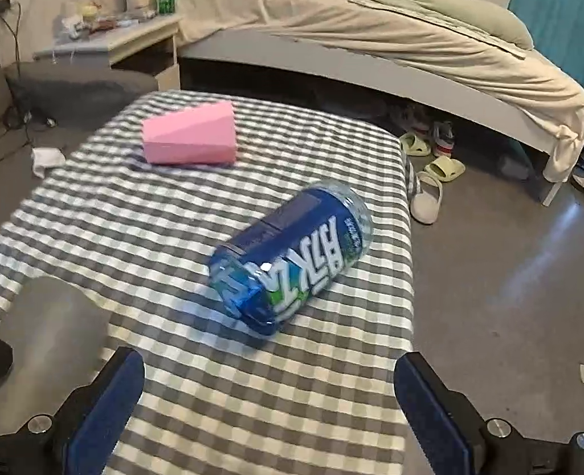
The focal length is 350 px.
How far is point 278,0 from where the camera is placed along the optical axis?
1168 millimetres

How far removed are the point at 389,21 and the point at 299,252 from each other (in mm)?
1285

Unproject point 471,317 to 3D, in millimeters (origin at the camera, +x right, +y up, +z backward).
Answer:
(523, -225, -905)

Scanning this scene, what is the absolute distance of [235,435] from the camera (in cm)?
18.6

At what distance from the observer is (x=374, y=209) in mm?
355

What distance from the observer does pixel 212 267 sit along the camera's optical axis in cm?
22.8

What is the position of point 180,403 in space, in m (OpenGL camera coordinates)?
(-0.069, -0.104, -0.195)

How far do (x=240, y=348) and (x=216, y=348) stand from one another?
1.6cm

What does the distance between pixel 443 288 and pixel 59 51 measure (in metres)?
1.45

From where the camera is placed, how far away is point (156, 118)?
33.5 centimetres

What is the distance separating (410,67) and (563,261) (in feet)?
3.30

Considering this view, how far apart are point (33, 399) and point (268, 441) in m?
0.14

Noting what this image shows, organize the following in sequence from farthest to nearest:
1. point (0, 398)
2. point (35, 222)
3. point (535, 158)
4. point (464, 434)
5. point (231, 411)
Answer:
point (535, 158), point (35, 222), point (231, 411), point (0, 398), point (464, 434)

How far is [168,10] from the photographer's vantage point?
112.7 centimetres

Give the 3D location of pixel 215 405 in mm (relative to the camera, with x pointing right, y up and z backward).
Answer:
(-47, -105, -199)

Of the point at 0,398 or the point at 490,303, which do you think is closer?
the point at 0,398

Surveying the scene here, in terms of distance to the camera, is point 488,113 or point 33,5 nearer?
point 33,5

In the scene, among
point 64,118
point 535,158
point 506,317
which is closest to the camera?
point 64,118

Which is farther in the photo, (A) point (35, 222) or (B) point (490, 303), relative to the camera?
(B) point (490, 303)

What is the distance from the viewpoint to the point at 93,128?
0.78 meters

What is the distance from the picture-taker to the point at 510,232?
47.65 inches

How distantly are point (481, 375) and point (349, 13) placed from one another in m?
1.30

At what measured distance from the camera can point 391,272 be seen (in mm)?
294
